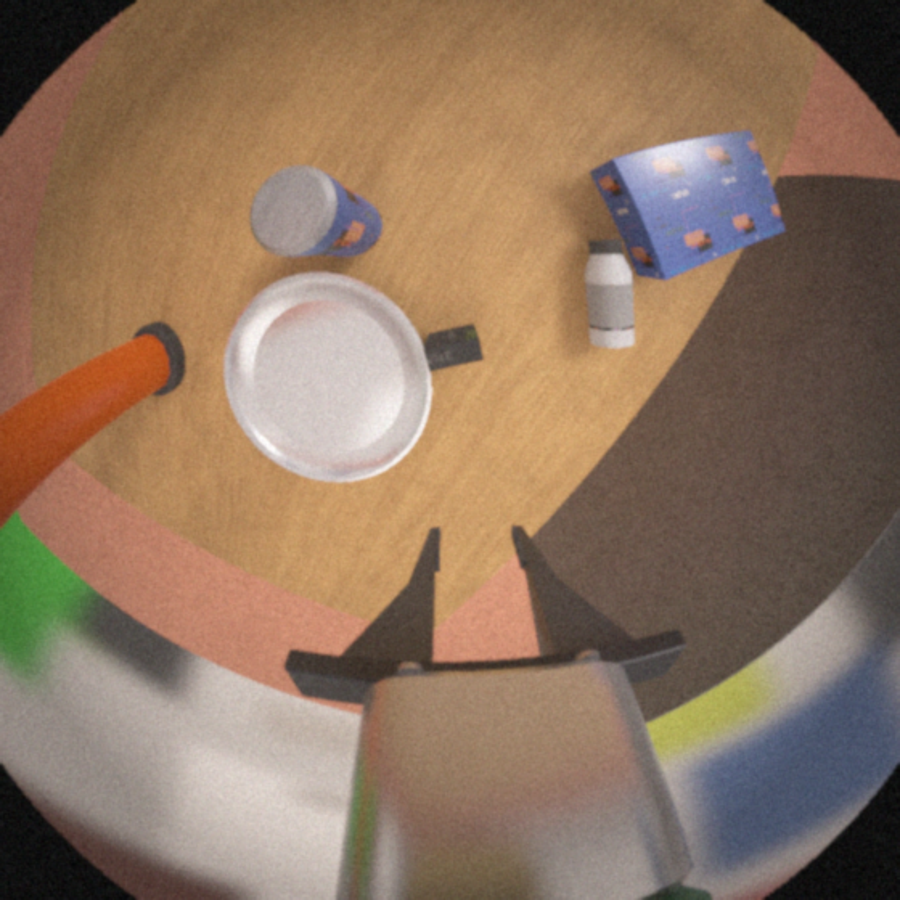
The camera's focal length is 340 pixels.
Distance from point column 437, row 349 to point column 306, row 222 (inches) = 5 inches
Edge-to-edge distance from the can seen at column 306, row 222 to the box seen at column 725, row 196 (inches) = 7 inches
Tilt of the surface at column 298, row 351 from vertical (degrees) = 90 degrees
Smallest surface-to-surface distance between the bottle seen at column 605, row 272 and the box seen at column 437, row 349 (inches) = 4 inches
